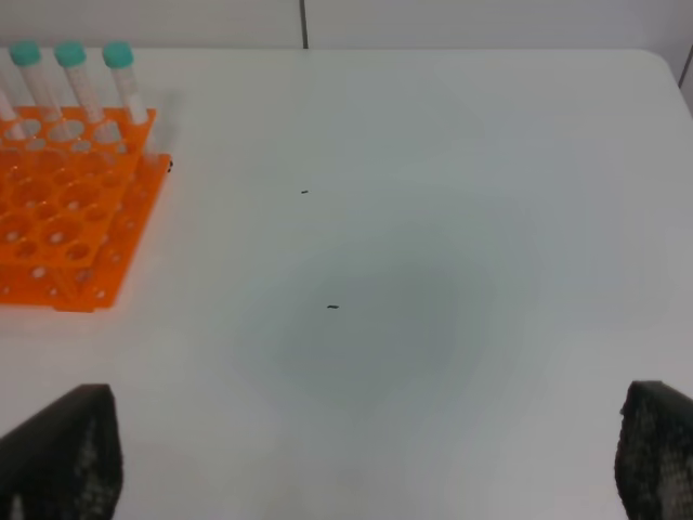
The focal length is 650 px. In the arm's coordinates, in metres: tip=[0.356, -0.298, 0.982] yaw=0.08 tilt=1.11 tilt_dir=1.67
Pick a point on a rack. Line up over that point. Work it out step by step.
Rack: pixel (65, 211)
Spot straight below the gripper: below the picture
Offset right in the picture ≈ -0.208 m
Offset up in the picture ≈ 0.279 m
Picture right, in the arm's axes = (cos(yaw), sin(yaw)) = (cos(0.08), sin(0.08)) = (0.997, 0.080)
Picture up, in the arm's axes = (-sin(yaw), cos(yaw)) = (-0.080, 0.997)
Move = offset right * picture right + offset up * picture up = -0.208 * (0.997, 0.080) + 0.279 * (-0.080, 0.997) = (-0.230, 0.262) m
Target = tip + move = (0.356, -0.298) + (-0.230, 0.262) = (0.126, -0.036) m
Length of the move = sqrt((-0.230)^2 + 0.262^2) = 0.349 m
Already lined up (within 0.02 m)? 0.349 >= 0.02, so no
